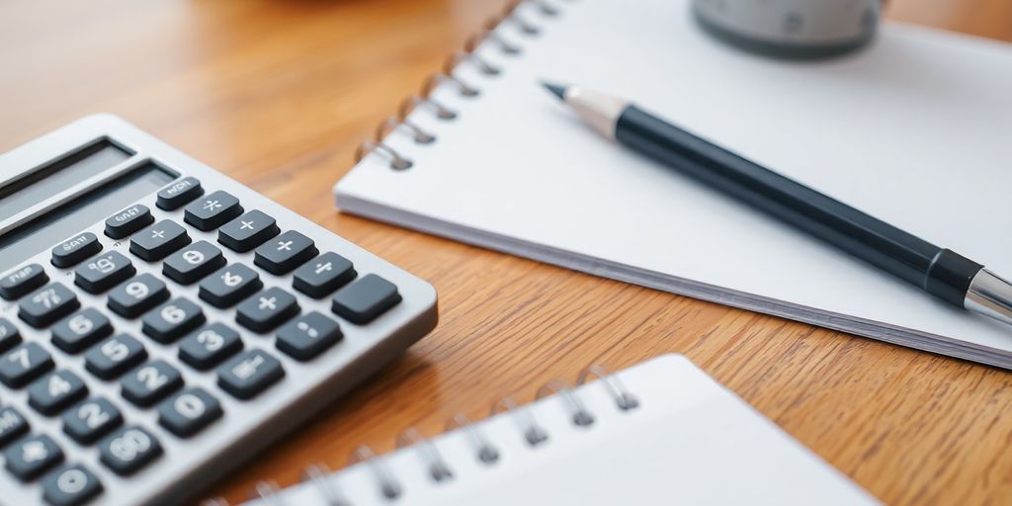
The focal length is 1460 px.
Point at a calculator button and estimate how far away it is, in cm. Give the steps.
Position in the image: (366, 298)
Endpoints: (332, 308), (395, 290)
Size in pixels = √((395 - 332)² + (308 - 290)²) = 66 px
Actual size ≈ 1.4 cm
Distance from the camera = focal length × actual size / size in pixels = 1460 × 1.4 / 66 = 31.0 cm
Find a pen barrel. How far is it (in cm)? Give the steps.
Position in the image: (801, 206)
Endpoints: (619, 121), (968, 285)
Size in pixels = √((968 - 619)² + (285 - 121)²) = 386 px
Actual size ≈ 8.9 cm
Distance from the camera = focal length × actual size / size in pixels = 1460 × 8.9 / 386 = 33.7 cm
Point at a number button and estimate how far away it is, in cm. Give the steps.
Position in the image: (188, 412)
Endpoints: (158, 420), (219, 404)
Size in pixels = √((219 - 158)² + (420 - 404)²) = 63 px
Actual size ≈ 1.2 cm
Distance from the camera = focal length × actual size / size in pixels = 1460 × 1.2 / 63 = 27.8 cm
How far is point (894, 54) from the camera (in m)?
0.435
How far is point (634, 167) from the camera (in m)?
0.368
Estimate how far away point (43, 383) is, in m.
0.275
